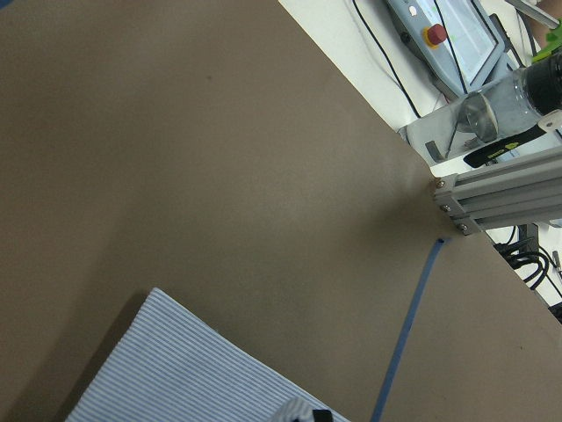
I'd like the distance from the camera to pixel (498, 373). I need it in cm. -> It's about 45.1 centimetres away.
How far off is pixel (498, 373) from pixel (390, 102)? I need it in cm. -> Close to 37.9 centimetres.
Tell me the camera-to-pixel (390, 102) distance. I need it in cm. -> I'd say 60.0 centimetres.
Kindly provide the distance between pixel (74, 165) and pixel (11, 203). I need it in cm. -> ~4.0 centimetres
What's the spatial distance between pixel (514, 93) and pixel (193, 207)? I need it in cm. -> Looks like 38.2 centimetres.
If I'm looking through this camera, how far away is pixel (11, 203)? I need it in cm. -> 22.9 centimetres from the camera.
